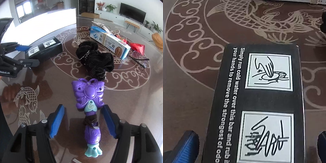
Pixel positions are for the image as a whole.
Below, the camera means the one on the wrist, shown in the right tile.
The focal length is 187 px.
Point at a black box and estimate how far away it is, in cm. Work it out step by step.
Pixel: (258, 113)
Edges: (211, 111), (303, 117)
Apparent size = √((303 − 211)² + (117 − 111)²) = 92 px
Real size ≈ 5.7 cm
Distance from the camera = focal length × real size / apparent size = 187 × 5.7 / 92 = 11.6 cm
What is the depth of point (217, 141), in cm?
10.3
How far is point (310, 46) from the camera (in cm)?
18.6
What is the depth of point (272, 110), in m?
0.11
